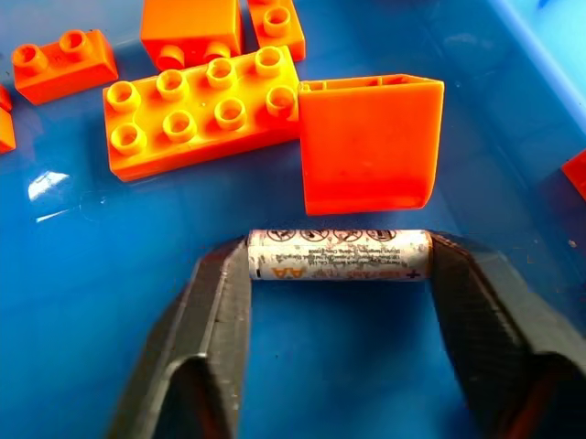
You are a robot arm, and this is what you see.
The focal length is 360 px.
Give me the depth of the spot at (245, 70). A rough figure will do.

About 11 centimetres.

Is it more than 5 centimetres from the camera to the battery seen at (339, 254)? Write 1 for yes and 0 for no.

1

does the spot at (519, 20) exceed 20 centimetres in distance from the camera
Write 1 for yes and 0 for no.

0

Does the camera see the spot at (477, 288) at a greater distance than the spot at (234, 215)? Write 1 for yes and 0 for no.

0

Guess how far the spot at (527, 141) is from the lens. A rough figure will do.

About 10 centimetres.

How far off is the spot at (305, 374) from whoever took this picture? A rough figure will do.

About 9 centimetres.

